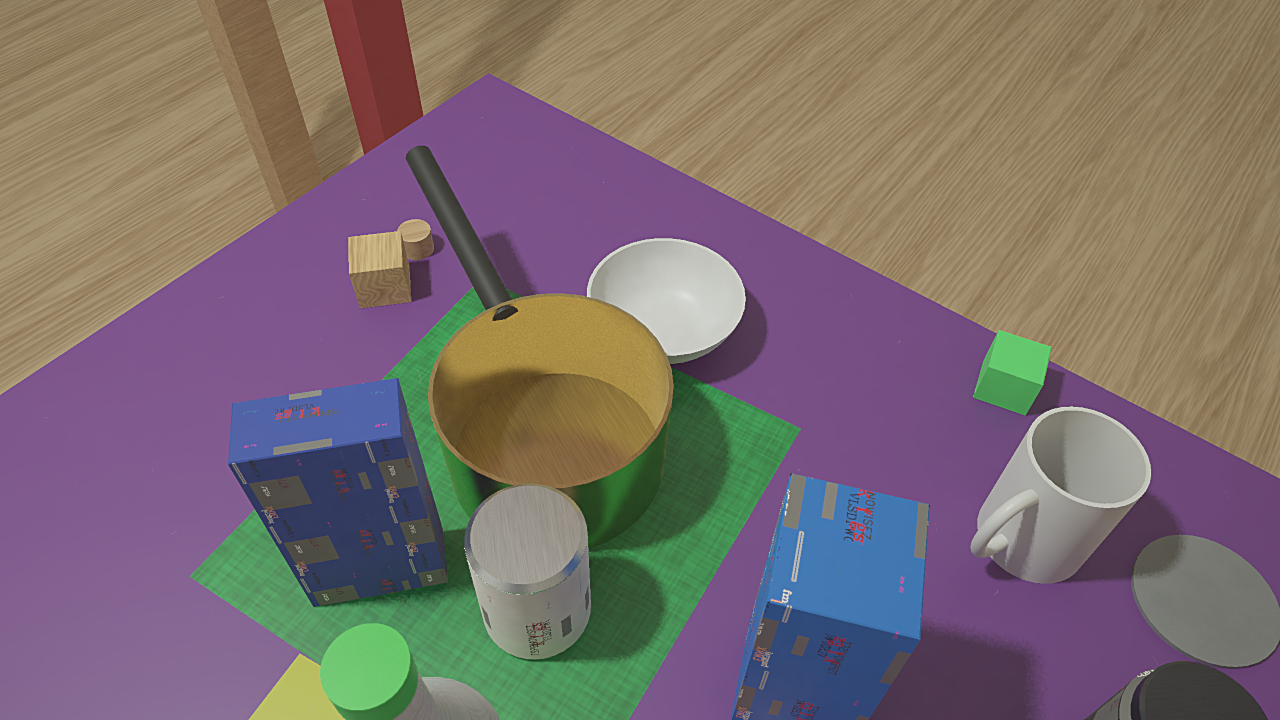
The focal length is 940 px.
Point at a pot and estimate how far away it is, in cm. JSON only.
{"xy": [546, 389], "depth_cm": 76.2}
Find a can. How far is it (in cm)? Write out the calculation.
Location: (530, 569)
Edges: (471, 574), (588, 568)
Size in pixels = √((588 − 471)² + (574 − 568)²) = 117 px
Physical size ≈ 6.9 cm
Depth = focal length × physical size / size in pixels = 940 × 6.9 / 117 = 55.4 cm
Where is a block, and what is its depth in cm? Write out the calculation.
Location: (1012, 372)
Edges: (1002, 406), (1024, 338)
Size in pixels = √((1024 − 1002)² + (406 − 338)²) = 71 px
Physical size ≈ 5.8 cm
Depth = focal length × physical size / size in pixels = 940 × 5.8 / 71 = 76.8 cm
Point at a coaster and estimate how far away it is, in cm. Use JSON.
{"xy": [1206, 601], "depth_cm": 65.9}
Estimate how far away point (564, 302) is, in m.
0.709
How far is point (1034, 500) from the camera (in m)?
0.606
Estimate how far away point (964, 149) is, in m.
2.288
